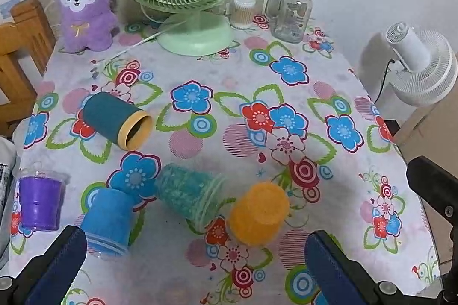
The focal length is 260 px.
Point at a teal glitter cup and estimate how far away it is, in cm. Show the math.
Pixel: (189, 192)
Endpoints: (173, 211), (207, 172)
Apparent span = √((207 − 173)² + (211 − 172)²) = 52 px
Actual span ≈ 6.3 cm
Distance = focal length × actual span / apparent span = 260 × 6.3 / 52 = 31.5 cm
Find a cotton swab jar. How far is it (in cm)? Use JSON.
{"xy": [242, 11], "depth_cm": 54.2}
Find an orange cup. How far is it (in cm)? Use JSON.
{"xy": [258, 212], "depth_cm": 27.6}
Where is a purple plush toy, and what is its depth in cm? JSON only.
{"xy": [83, 1], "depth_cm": 45.0}
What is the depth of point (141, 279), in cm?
31.0
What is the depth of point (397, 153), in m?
0.402
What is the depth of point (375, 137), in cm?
42.0
